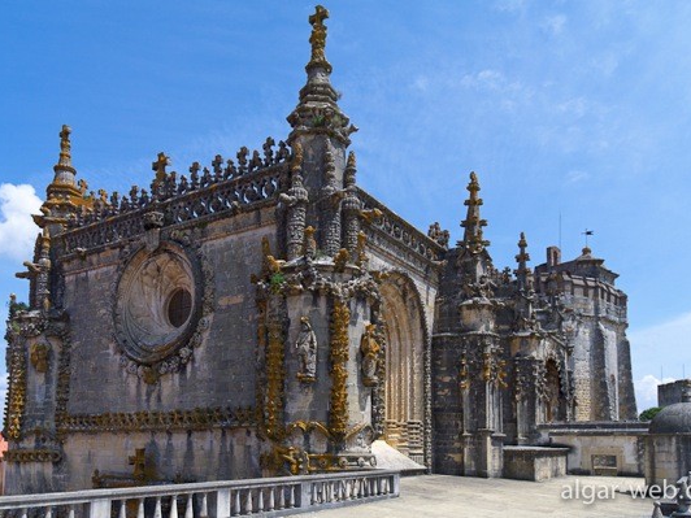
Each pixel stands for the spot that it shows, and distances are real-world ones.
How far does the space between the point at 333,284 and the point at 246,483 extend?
6.08m

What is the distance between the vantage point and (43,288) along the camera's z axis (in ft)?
78.4

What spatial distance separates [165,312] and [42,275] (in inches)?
207

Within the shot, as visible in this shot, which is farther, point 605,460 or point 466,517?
point 605,460

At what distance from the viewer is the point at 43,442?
2266cm

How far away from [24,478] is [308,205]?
524 inches

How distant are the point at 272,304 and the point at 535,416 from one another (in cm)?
1293

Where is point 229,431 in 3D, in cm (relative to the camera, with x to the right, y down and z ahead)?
(-277, 412, 1768)

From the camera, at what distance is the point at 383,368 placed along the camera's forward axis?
57.8 ft

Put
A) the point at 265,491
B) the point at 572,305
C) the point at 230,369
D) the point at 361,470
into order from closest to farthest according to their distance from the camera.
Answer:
the point at 265,491 → the point at 361,470 → the point at 230,369 → the point at 572,305

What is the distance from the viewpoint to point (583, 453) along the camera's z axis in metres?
26.1

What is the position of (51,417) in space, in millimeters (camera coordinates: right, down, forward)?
(-9009, 4853, 22703)

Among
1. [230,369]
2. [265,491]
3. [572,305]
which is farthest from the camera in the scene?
[572,305]

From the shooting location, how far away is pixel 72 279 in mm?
23782

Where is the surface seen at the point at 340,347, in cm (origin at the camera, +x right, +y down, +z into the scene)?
(-10, 188, 1580)

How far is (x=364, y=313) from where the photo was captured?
16.5 metres

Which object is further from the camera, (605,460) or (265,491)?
(605,460)

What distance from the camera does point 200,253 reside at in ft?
64.2

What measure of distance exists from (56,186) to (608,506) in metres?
19.9

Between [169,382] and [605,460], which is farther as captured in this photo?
[605,460]

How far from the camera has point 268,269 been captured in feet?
55.7

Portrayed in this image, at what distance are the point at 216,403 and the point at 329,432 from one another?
3.92 m

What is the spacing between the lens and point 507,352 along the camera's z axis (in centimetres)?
2542
